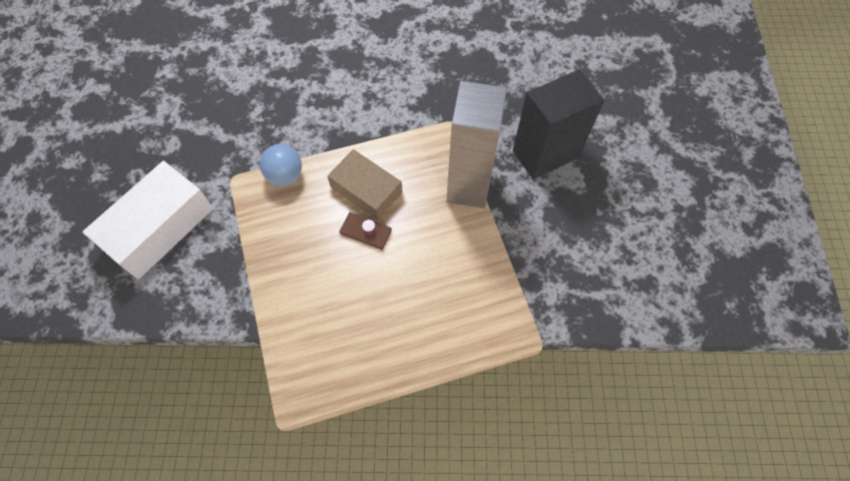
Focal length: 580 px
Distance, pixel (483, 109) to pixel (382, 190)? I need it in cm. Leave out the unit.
19.6
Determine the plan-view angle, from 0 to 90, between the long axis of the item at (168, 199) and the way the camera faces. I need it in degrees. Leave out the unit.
38
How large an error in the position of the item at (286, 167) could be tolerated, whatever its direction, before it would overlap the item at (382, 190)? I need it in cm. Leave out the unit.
3.9
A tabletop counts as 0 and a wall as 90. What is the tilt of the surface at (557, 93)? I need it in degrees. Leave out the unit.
0
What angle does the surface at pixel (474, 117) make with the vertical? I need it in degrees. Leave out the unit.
90
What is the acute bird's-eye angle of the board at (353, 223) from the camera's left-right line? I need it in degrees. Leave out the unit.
22
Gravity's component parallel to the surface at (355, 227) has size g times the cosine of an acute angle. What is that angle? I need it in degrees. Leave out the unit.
90
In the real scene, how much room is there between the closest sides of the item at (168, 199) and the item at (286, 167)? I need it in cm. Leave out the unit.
7.9
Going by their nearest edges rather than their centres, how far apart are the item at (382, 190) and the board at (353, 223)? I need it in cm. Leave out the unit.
0.6
